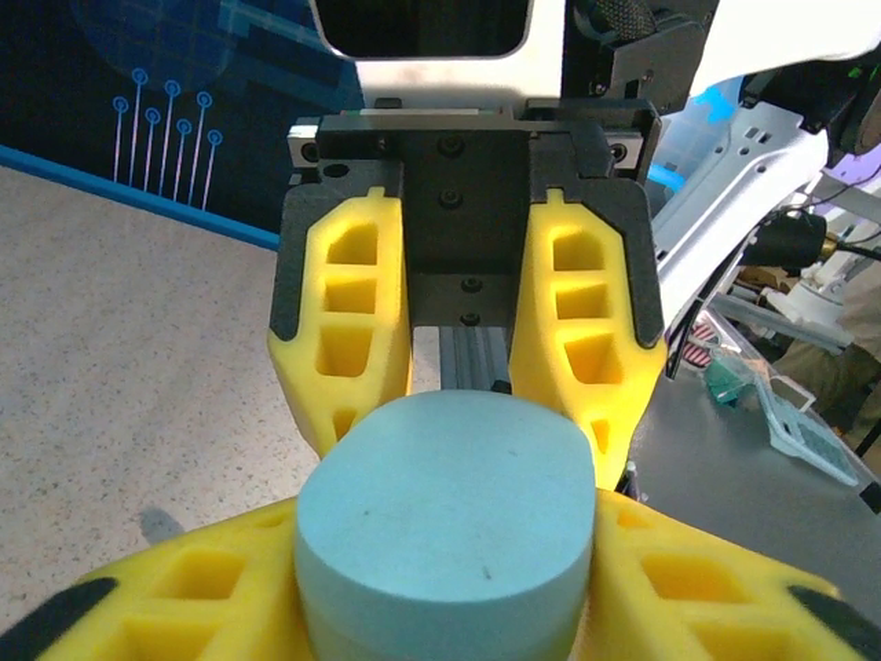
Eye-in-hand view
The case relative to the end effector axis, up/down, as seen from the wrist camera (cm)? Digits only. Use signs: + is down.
-2.1
